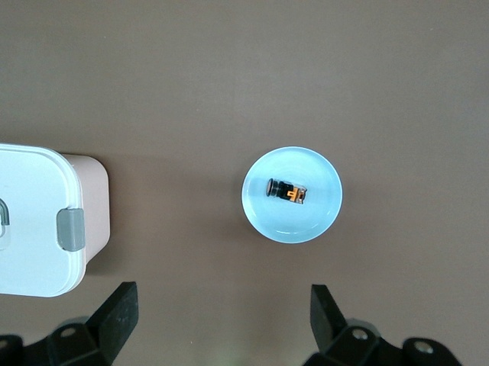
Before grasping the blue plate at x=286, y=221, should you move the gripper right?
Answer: Yes.
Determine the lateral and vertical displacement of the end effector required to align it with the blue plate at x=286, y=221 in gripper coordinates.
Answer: Right: 9.1 centimetres / down: 5.8 centimetres.
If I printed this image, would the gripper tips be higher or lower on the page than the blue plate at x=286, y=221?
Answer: Lower.
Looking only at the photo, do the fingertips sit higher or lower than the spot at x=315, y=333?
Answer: Higher.
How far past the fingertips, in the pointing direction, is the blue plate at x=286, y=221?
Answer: About 39.8 centimetres.
